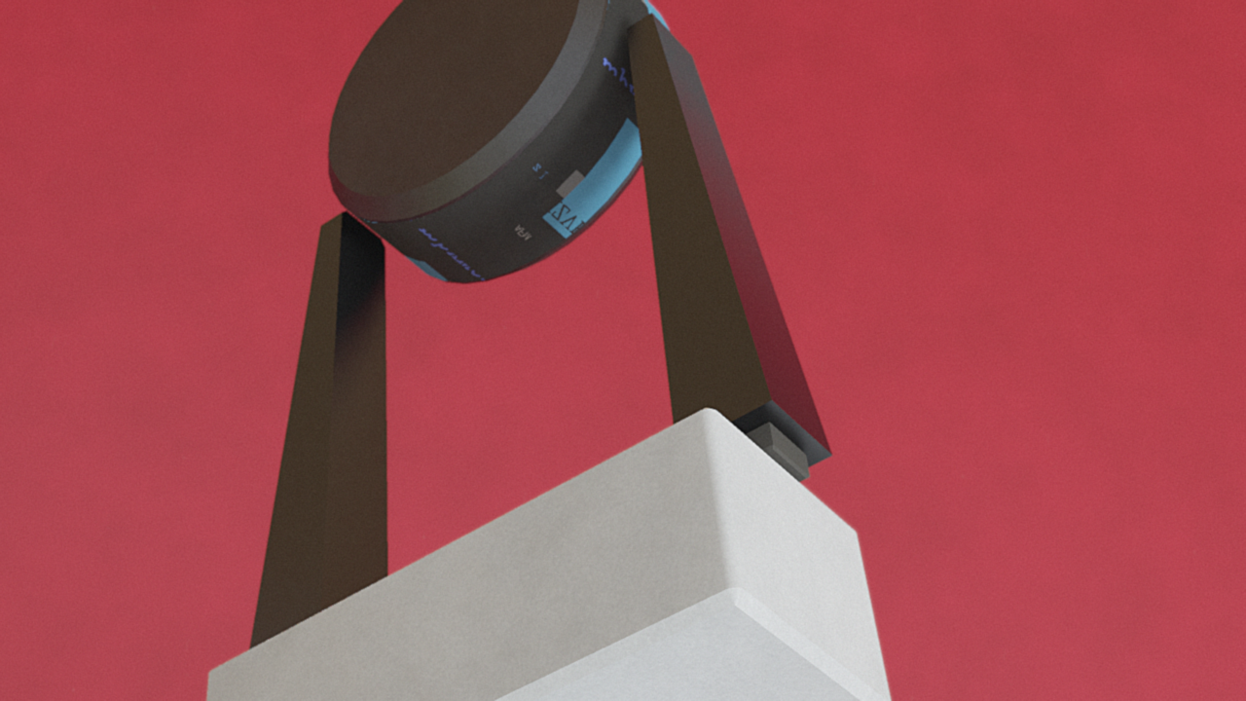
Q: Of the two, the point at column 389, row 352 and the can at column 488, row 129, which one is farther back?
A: point at column 389, row 352
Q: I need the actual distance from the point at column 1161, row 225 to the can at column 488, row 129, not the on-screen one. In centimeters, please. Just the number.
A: 99.8
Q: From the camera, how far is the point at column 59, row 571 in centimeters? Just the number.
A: 108.7
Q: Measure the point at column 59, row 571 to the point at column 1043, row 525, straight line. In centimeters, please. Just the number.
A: 61.4
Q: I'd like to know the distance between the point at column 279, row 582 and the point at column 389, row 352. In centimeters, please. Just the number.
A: 81.5
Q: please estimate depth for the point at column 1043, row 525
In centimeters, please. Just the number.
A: 118.1
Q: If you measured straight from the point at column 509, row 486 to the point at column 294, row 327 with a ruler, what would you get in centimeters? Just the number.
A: 17.7
